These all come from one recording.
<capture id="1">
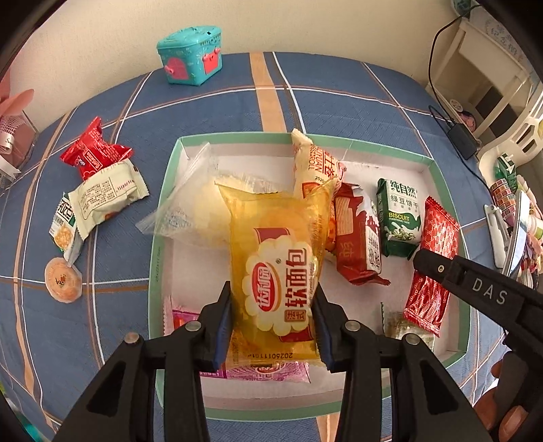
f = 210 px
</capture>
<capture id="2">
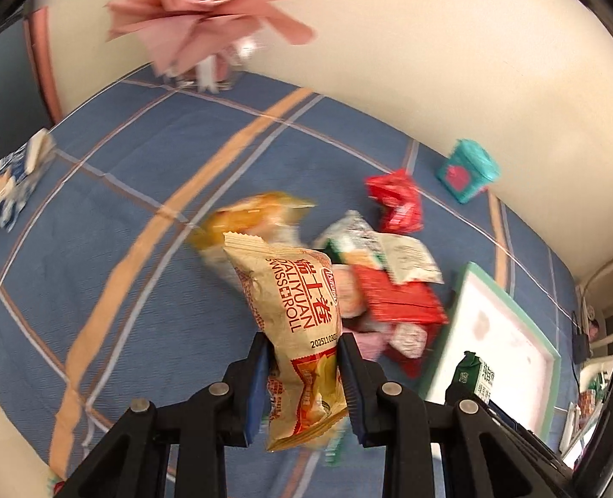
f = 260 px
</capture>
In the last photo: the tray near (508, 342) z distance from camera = 28.1cm
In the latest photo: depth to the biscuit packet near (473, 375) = 15.9cm
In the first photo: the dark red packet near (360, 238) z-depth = 13.5cm
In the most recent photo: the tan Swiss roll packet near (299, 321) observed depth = 10.2cm
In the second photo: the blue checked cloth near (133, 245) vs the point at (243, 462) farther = the blue checked cloth near (133, 245)
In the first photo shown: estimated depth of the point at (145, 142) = 19.8cm
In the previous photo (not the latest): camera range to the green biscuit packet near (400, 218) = 15.7cm
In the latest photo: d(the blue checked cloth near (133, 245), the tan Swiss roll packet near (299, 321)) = 22.2cm
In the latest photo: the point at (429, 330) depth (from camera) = 23.8cm
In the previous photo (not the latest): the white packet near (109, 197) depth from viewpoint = 15.1cm
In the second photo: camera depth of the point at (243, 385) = 7.4cm
